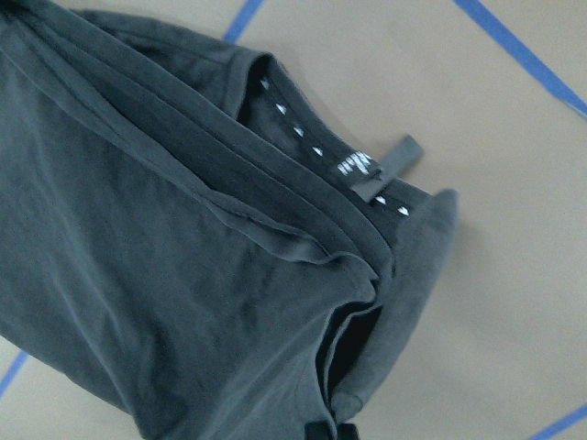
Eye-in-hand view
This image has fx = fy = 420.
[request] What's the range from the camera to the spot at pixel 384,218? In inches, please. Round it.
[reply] 11 in
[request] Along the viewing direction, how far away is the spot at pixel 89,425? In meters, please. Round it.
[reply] 0.44 m
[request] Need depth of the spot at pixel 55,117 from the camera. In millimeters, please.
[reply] 319 mm
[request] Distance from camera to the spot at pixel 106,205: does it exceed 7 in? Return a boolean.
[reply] true
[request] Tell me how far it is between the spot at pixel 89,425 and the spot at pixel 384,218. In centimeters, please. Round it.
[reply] 38 cm
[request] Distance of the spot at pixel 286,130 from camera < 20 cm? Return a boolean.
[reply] false
